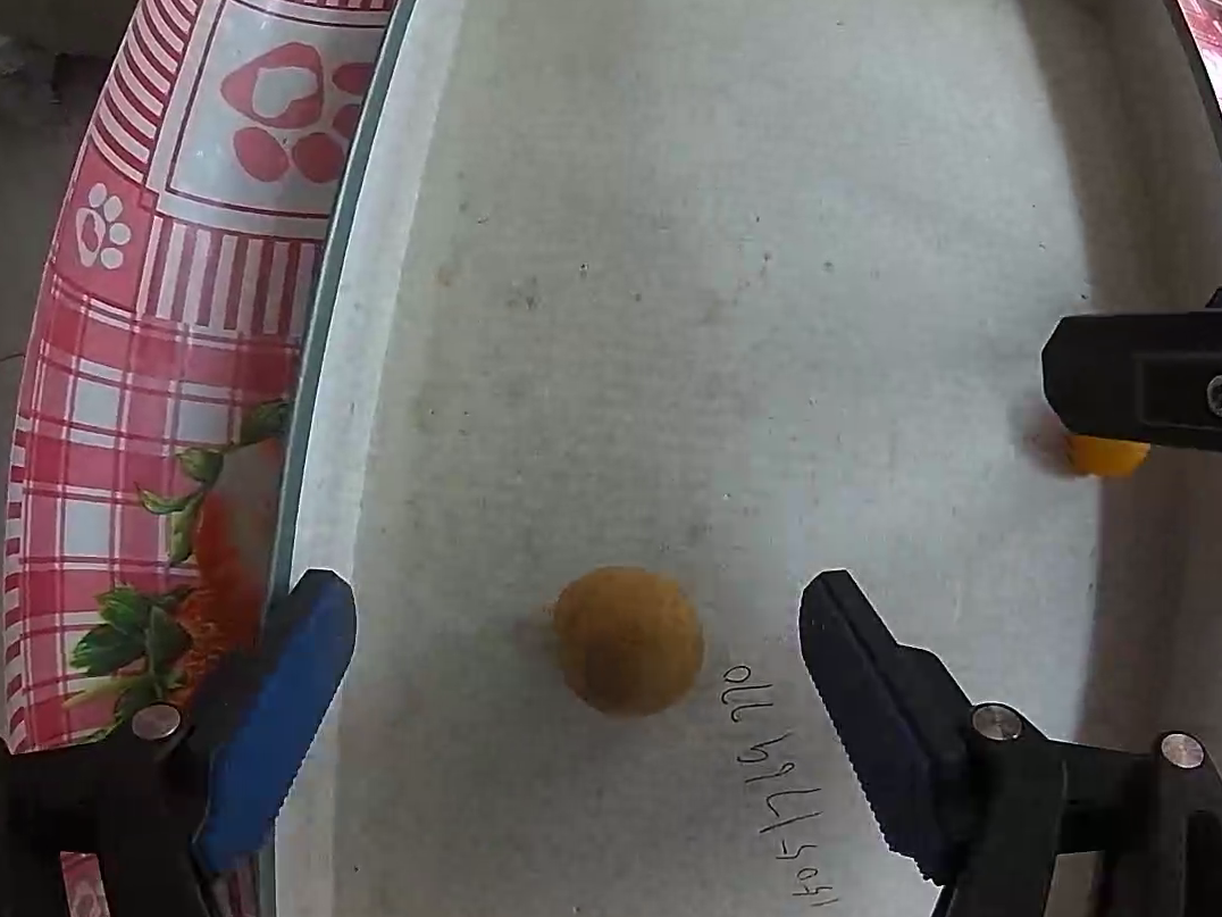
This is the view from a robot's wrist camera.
Prompt: Looking at the picture, what's the actual width of the pale round fruit at column 628, row 628?
Response: approx. 26mm

Prompt: Depth estimate for the pale round fruit at column 628, row 628, please.
Response: approx. 114mm

Prompt: Distance from the white tray at column 742, row 167 to the pale round fruit at column 628, row 628?
Response: approx. 105mm

Prompt: The white tray at column 742, row 167 is how far from the camera?
Response: approx. 155mm

